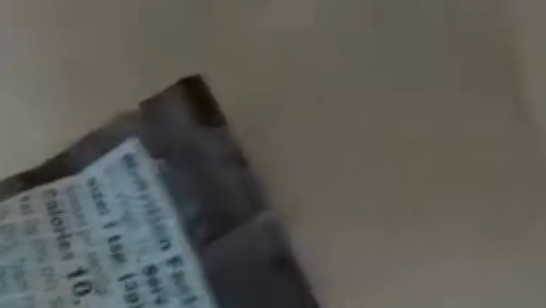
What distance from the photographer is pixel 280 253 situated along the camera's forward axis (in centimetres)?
11.7

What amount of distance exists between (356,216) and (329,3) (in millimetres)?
50

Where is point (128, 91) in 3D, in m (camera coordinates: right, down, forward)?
(-0.030, -0.012, 0.140)

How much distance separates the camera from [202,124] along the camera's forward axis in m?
0.133

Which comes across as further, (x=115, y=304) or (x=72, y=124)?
(x=72, y=124)

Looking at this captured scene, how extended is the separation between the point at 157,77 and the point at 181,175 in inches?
0.97

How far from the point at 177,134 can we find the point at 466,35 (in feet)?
0.201

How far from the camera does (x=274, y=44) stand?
0.142m

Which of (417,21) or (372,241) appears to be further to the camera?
(417,21)

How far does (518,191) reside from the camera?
4.64 inches

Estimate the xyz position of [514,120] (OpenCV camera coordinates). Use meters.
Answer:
(0.046, -0.006, 0.125)

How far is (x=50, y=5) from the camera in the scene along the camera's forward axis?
15.5 centimetres

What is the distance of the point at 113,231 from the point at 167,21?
1.95 inches

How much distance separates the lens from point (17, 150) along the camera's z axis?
0.136 m

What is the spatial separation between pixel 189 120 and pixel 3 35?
50 millimetres

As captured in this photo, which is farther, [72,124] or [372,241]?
[72,124]

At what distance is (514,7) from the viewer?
13.9 centimetres

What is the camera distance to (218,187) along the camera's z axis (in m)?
0.125

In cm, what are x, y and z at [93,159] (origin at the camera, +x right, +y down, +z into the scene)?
(-3.5, 0.1, 13.2)

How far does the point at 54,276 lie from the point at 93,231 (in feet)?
0.035

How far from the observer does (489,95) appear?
129mm
